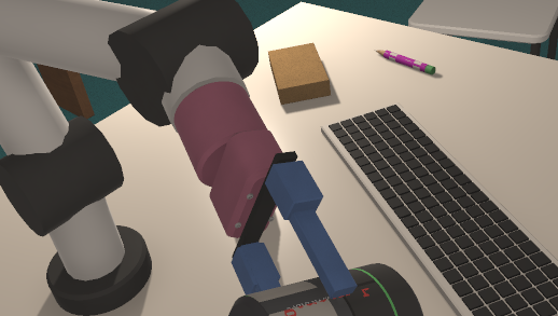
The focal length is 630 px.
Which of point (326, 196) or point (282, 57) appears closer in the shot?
point (326, 196)

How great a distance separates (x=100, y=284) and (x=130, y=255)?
50mm

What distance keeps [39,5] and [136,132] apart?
47.2 centimetres

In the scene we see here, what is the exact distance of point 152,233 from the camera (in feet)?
2.730

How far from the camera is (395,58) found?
1.088 meters

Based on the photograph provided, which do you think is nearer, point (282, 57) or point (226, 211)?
point (226, 211)

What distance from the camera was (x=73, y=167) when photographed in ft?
2.119

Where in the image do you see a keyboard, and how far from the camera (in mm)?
(460, 232), 735 mm

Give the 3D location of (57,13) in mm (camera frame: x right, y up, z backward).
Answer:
(-201, 131, -565)

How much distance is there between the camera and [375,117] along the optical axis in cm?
94.4

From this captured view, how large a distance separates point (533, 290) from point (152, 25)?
46.2 cm

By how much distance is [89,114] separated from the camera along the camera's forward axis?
9.093 ft

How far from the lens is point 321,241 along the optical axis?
402mm

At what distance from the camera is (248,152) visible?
0.448 meters

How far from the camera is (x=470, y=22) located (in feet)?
6.623

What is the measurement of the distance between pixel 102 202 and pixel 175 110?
240 mm

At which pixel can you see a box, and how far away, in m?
(298, 73), 1.053 m

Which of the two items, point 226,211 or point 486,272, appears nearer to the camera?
point 226,211

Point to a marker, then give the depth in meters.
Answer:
[407, 62], 1.071 meters

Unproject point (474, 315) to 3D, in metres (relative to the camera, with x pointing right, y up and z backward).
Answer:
(0.197, -0.158, -0.644)
